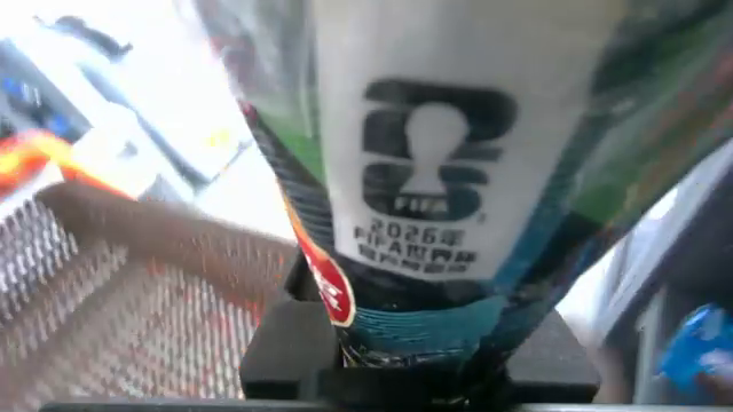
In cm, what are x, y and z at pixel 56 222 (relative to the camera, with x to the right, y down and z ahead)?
(-35.2, 1.3, 42.1)

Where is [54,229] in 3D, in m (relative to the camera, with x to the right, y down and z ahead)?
(-0.352, 0.021, 0.417)

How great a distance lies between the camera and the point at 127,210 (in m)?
0.373

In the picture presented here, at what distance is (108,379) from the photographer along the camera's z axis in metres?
0.338

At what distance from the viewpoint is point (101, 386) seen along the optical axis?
336 millimetres

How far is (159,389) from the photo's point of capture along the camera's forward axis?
0.321m

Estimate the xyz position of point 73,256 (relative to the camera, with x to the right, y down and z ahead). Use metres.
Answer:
(-0.331, 0.052, 0.419)

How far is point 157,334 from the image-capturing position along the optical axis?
1.168ft

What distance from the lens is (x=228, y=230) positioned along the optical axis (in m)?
0.317

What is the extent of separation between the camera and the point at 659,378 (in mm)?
494

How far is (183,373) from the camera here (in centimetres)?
32.7

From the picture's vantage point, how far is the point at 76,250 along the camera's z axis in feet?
1.397
